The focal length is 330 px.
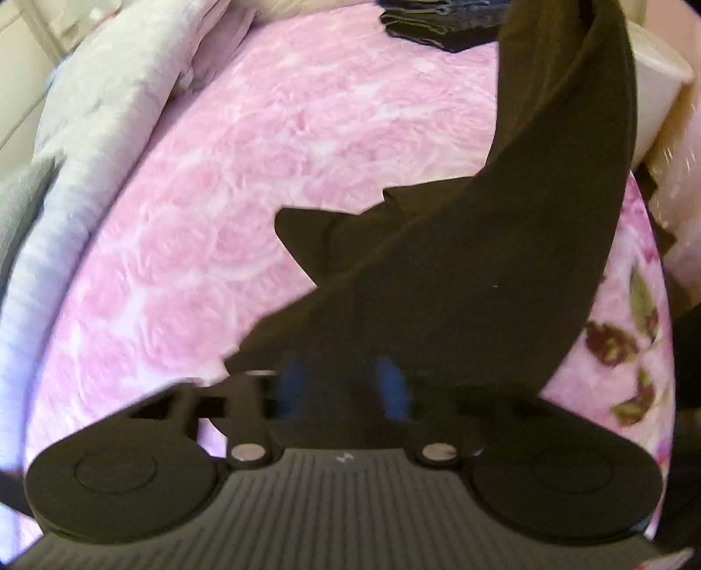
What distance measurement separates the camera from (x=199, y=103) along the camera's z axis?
51.5 centimetres

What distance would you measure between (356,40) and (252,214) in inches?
17.50

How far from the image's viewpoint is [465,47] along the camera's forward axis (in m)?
0.405

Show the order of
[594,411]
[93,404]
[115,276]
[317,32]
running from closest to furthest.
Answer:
1. [594,411]
2. [93,404]
3. [115,276]
4. [317,32]

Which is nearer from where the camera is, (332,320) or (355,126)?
(332,320)

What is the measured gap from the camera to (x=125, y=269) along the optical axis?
1.102 ft

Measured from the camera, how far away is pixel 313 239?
0.252 meters

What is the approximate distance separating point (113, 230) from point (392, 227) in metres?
0.406

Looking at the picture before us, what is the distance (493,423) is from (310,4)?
0.987 meters

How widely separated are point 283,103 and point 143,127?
0.924ft

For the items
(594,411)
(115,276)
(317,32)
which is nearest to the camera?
(594,411)

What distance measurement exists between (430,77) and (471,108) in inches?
3.76

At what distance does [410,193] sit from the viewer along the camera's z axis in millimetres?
253

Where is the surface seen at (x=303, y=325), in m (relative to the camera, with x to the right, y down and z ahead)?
(-0.026, 0.031, 0.213)

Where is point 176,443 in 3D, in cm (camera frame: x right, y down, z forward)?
(-3.5, 3.4, 5.5)

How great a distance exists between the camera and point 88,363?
0.284 metres

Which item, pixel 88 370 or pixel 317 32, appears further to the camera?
pixel 317 32

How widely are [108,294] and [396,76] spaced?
0.485 m

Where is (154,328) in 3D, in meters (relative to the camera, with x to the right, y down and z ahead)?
(-0.189, 0.049, 0.281)

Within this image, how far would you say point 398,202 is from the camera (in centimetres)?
24.9

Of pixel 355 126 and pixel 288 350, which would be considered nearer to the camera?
pixel 288 350

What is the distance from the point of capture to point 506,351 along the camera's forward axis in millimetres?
173

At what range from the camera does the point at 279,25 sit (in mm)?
664
